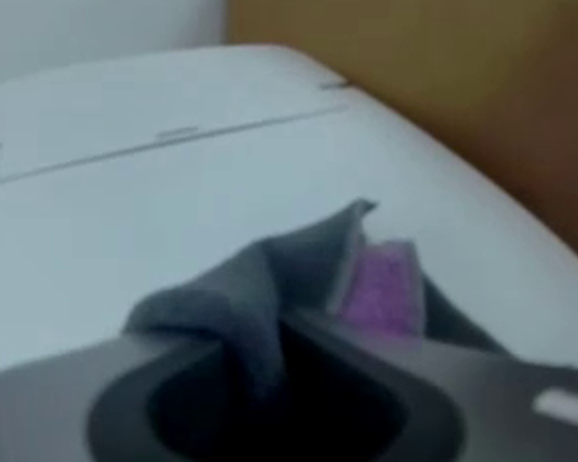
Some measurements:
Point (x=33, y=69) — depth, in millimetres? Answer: 326 mm
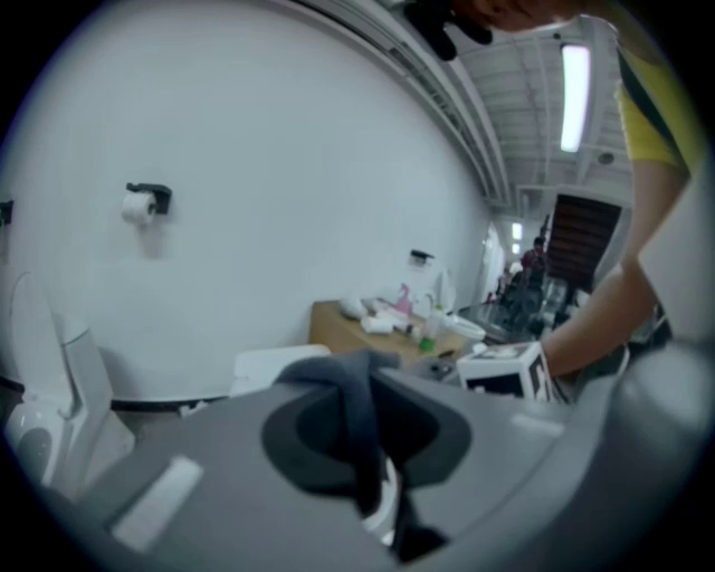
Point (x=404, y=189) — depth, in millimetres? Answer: 1143 mm
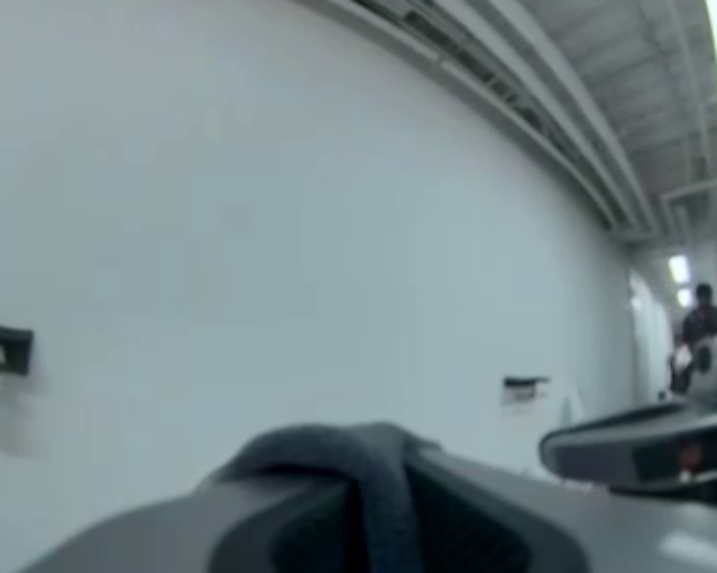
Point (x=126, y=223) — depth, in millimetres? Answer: 607 mm
